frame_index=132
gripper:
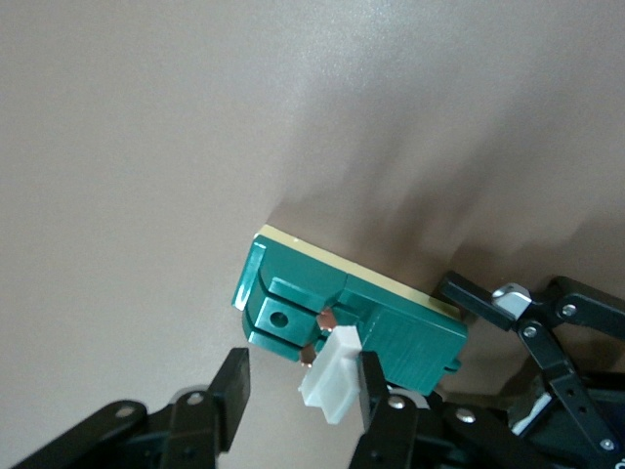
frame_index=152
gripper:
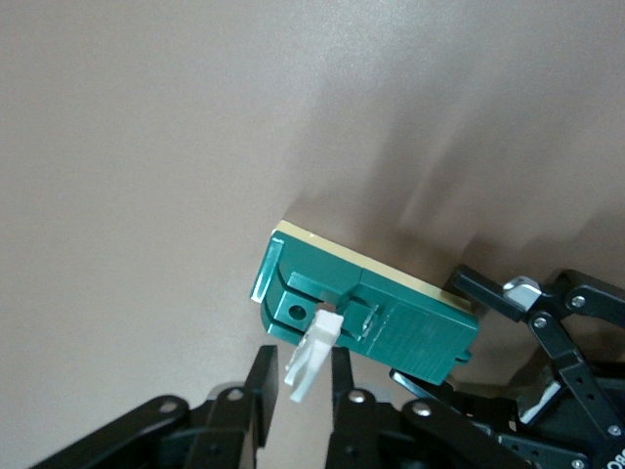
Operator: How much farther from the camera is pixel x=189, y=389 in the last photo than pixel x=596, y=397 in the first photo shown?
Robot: 10 cm
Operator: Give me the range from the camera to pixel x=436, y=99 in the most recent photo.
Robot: 18 cm
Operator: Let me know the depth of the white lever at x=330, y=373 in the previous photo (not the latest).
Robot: 15 cm
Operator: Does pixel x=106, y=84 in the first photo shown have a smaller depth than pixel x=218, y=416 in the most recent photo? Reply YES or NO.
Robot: NO
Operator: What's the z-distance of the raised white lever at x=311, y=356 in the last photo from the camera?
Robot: 15 cm
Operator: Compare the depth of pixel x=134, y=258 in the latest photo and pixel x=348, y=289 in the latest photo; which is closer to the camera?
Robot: pixel x=348, y=289 in the latest photo
